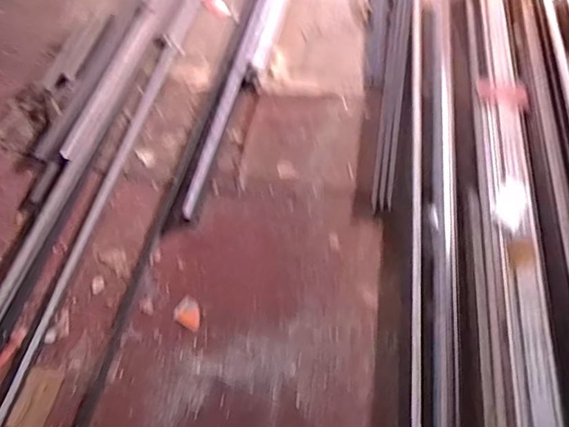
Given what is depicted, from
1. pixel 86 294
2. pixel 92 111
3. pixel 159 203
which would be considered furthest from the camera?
pixel 92 111

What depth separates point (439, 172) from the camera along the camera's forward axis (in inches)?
80.39

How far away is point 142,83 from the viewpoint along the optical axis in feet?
7.737

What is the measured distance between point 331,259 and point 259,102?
86.8 centimetres

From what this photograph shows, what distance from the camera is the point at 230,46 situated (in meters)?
2.497

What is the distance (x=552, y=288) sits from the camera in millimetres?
1709

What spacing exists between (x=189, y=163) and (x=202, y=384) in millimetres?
878

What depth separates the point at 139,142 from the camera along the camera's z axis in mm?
2170

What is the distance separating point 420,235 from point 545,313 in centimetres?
47.7

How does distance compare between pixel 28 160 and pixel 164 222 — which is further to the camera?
pixel 28 160

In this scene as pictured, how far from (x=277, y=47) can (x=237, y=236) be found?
1114 mm

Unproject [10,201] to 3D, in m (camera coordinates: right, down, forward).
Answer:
(-1.114, -0.051, 2.033)

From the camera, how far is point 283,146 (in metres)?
2.169

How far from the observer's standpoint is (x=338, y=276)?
1.840 meters

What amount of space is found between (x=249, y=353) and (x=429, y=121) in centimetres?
127.9

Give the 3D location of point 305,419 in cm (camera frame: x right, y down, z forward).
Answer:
(6.6, 64.1, 156.8)

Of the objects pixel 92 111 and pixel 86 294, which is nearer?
pixel 86 294

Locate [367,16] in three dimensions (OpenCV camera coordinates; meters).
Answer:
(0.448, -1.069, 2.705)

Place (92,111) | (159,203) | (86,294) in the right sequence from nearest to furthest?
(86,294), (159,203), (92,111)

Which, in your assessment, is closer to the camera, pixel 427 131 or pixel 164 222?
pixel 164 222

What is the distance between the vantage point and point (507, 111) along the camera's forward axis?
219.6 centimetres

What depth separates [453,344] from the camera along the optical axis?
1.624 m

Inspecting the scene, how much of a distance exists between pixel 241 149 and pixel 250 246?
456 millimetres
